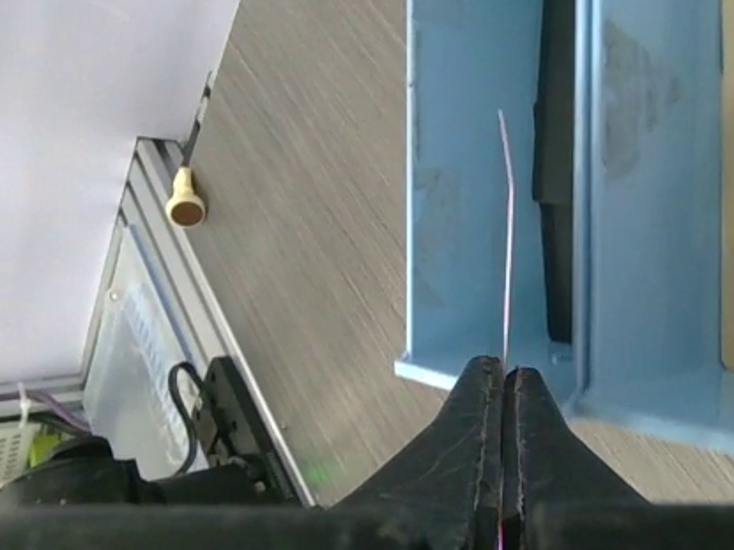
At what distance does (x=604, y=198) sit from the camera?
0.176m

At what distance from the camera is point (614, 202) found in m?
0.178

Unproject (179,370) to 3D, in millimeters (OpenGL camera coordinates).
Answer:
(-117, -62, -526)

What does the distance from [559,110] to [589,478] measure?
7.85 inches

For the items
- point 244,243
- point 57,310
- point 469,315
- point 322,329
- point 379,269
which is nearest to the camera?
point 469,315

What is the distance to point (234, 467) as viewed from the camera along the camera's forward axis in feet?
1.566

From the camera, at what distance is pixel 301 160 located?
0.436 metres

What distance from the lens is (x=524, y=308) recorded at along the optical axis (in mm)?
266

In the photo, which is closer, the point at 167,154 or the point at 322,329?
the point at 322,329

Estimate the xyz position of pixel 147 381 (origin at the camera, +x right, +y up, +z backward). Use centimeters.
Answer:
(-16.7, -8.4, -64.4)

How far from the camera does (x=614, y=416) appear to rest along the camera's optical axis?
17.3cm

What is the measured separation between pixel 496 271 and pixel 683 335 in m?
0.076

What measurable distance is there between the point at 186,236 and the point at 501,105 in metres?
0.360

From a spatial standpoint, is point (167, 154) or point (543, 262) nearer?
point (543, 262)

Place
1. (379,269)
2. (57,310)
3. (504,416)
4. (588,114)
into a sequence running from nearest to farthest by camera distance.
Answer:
(504,416) < (588,114) < (379,269) < (57,310)

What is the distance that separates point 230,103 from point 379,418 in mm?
234

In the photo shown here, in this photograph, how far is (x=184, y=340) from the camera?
575mm

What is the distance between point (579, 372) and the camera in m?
0.179

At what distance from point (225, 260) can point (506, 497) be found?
458 millimetres

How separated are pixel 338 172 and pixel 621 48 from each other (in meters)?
0.240

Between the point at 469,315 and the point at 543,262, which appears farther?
the point at 543,262

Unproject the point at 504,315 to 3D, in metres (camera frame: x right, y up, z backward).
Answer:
(0.045, -0.013, -0.247)

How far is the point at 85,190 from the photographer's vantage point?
0.654 meters
